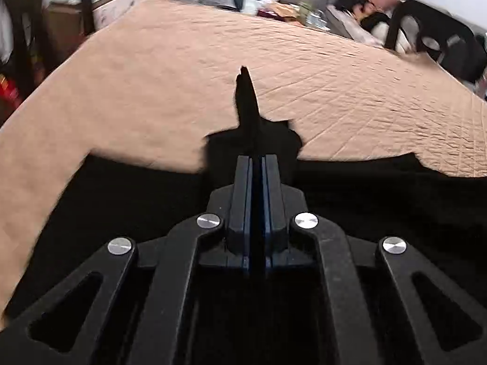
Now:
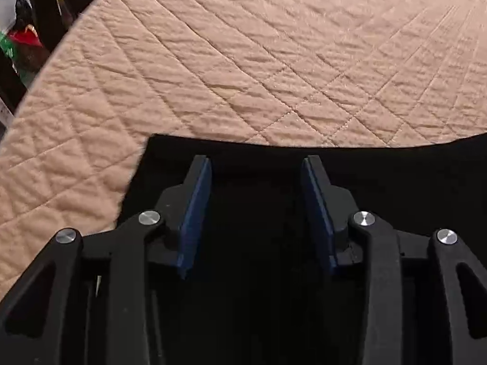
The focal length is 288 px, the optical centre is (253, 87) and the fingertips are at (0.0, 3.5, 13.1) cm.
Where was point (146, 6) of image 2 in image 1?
[101, 72]
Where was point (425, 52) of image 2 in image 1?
[319, 113]
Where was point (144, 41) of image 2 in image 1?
[96, 98]
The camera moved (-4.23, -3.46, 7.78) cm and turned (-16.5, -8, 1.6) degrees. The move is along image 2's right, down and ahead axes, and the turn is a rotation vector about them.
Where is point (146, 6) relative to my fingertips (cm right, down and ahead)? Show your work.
In image 1: (101, 72)
Lens distortion: too large to triangulate
Estimated depth ≈ 24.1 cm
Right of the camera ≈ -9.7 cm
Down from the camera ≈ -7.4 cm
From the fingertips = (right, down, depth) - fingertips = (-9.7, -7.4, 24.1) - (0.0, 3.5, 13.1) = (-9.7, -10.9, 11.0) cm
Between the fingers? no
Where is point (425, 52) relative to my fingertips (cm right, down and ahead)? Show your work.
In image 1: (319, 113)
Lens distortion: too large to triangulate
Estimated depth ≈ 25.6 cm
Right of the camera ≈ 17.5 cm
Down from the camera ≈ -3.6 cm
From the fingertips = (right, down, depth) - fingertips = (17.5, -3.6, 25.6) - (0.0, 3.5, 13.1) = (17.5, -7.1, 12.5) cm
Between the fingers? no
